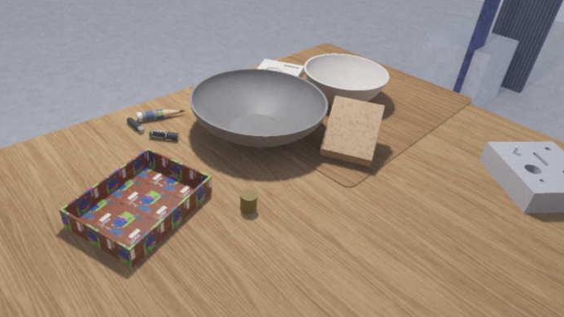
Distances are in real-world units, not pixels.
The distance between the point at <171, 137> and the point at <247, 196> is 206 mm.
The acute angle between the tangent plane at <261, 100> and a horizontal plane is 32 deg.
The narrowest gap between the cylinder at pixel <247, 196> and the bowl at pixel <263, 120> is 82 mm.
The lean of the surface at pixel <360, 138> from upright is 57 deg.
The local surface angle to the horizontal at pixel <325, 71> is 56 deg.
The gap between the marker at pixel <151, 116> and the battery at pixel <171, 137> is 41 mm.
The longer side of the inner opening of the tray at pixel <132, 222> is 159 mm.
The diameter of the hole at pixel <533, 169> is 24 mm.
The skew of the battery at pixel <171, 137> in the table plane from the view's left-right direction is 5 deg.
